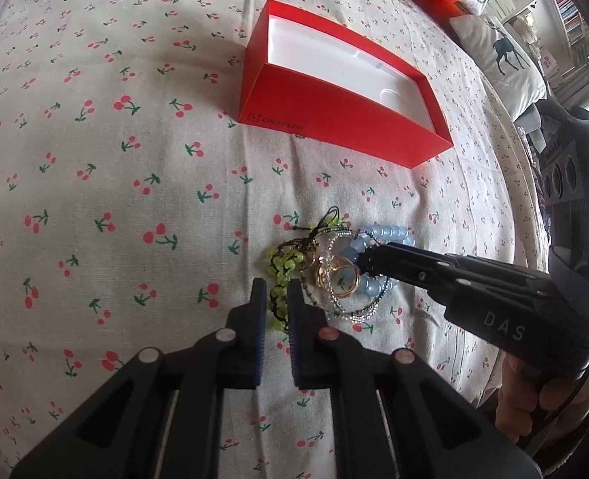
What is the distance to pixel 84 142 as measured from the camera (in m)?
0.098

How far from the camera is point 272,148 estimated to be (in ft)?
0.523

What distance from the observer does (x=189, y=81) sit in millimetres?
134

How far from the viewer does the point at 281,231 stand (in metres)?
0.150

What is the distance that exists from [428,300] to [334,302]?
0.097m

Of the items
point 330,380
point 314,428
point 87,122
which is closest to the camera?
point 330,380

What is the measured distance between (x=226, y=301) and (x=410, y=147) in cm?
18.5

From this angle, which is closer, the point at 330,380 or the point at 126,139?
the point at 330,380

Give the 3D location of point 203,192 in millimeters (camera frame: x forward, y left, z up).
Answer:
(129, 50, 26)

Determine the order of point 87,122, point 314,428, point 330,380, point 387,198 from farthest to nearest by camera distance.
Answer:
point 387,198 > point 314,428 > point 87,122 > point 330,380

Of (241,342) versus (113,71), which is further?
(113,71)

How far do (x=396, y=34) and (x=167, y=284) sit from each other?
1.563 feet

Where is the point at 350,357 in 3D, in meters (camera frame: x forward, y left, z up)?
(0.066, -0.017, -0.035)

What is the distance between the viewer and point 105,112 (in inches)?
4.07

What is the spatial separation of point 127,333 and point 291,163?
14.6 cm

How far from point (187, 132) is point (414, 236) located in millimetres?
197

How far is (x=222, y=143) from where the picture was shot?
0.461 ft

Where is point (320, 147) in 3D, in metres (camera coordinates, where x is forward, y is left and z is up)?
(0.178, -0.020, 0.068)

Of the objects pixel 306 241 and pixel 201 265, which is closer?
pixel 201 265

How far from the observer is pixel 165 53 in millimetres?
126

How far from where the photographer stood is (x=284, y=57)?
13.4 centimetres

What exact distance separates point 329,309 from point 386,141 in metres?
0.134

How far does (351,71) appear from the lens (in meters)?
0.165
